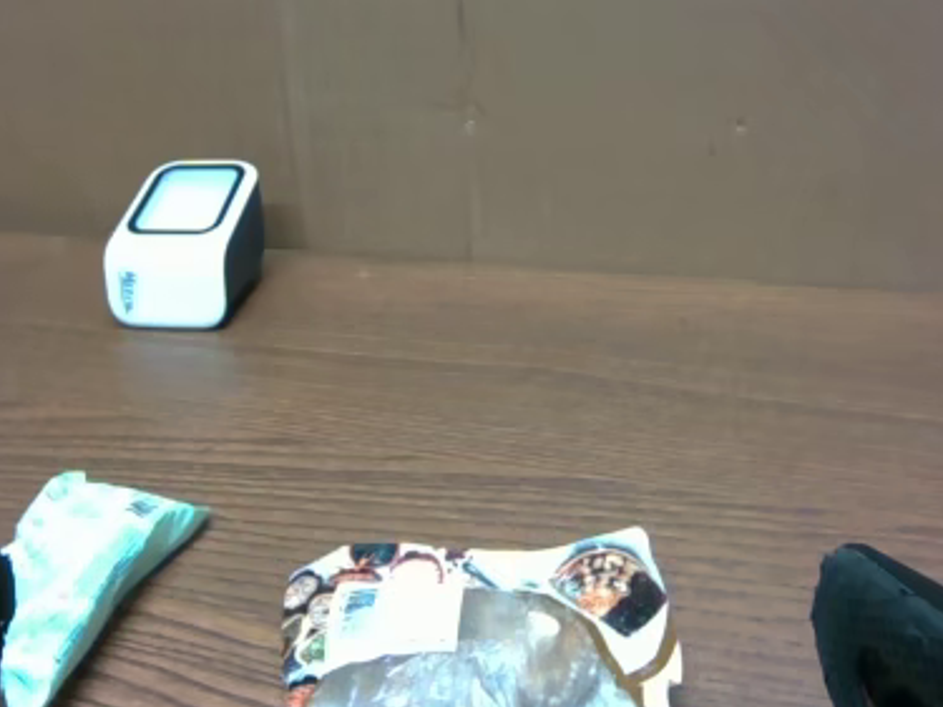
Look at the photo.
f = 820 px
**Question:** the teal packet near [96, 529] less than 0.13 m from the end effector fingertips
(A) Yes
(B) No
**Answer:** B

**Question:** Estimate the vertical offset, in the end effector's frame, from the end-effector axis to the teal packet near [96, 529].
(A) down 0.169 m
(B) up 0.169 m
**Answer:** A

